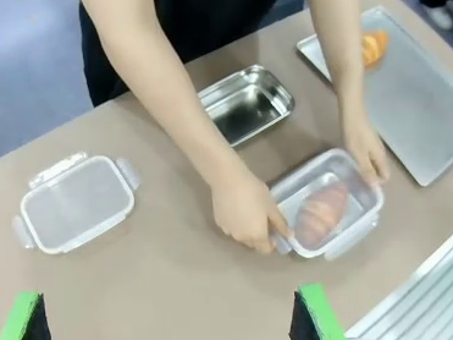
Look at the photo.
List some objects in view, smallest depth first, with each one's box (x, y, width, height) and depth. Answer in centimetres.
1. orange croissant: [295, 182, 53, 69]; 73.5 cm
2. silver metal tray: [199, 65, 95, 82]; 86.3 cm
3. orange croissant: [361, 31, 27, 37]; 87.2 cm

